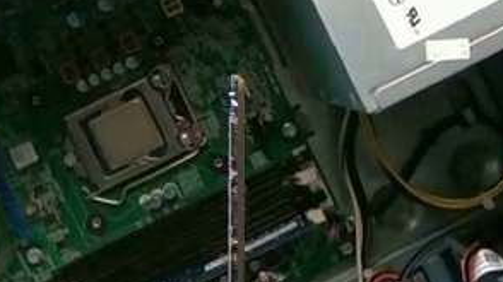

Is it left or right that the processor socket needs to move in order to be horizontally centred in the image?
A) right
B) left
A
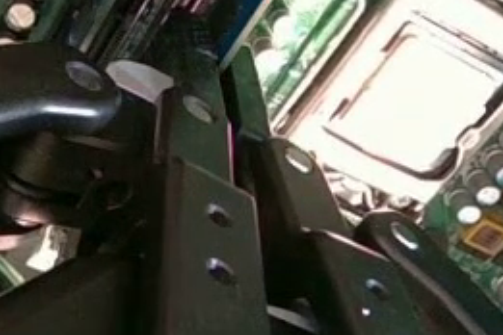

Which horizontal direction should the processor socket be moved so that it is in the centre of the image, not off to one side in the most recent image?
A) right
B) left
B
